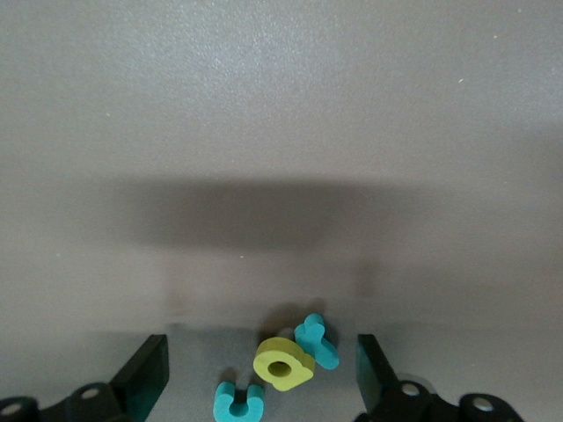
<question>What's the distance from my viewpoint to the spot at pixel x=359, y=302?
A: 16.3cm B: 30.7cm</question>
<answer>A</answer>
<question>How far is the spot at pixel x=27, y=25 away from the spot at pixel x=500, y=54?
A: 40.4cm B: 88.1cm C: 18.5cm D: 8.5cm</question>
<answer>C</answer>
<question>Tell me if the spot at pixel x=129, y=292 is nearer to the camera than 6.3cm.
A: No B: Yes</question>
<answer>A</answer>
